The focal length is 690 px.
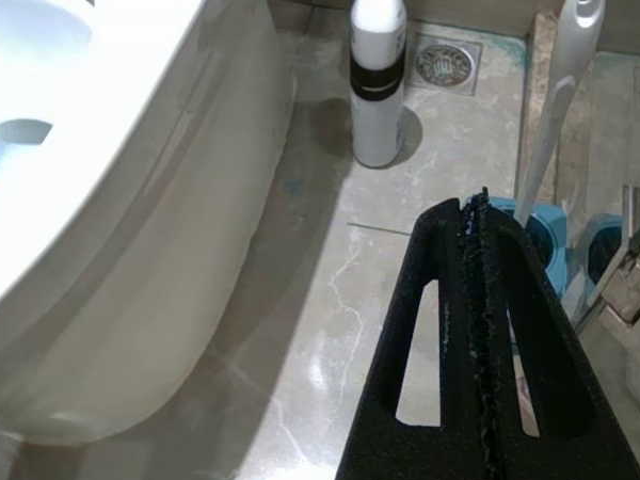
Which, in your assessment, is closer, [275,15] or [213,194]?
[213,194]

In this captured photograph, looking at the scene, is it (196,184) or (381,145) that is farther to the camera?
(381,145)

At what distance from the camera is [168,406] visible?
0.713 m

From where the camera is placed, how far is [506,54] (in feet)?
2.949

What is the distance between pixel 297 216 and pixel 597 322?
39.4 cm

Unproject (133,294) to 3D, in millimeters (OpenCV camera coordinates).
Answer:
(-143, 43, 551)

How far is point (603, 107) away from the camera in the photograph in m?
0.809

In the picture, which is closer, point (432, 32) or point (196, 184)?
point (196, 184)

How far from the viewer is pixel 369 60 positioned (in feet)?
2.267

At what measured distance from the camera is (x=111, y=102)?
1.338ft

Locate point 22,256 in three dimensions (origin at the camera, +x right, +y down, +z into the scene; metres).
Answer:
(-0.148, 0.008, 0.363)

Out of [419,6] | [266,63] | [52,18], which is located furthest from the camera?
[419,6]

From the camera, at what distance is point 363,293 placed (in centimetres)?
75.2

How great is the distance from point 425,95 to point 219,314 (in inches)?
14.96

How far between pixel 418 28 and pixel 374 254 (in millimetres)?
345

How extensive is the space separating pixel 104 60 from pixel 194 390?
0.394 m

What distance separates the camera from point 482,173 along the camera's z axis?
81.9cm

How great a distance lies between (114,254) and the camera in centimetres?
43.6

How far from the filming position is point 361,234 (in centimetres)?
78.5

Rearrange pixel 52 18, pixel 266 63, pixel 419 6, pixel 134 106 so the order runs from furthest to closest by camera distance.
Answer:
pixel 419 6 > pixel 266 63 > pixel 52 18 > pixel 134 106

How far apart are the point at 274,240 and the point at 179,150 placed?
1.072 ft

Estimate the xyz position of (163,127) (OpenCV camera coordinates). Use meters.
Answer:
(-0.094, -0.069, 0.433)

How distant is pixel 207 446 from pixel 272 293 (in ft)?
0.564
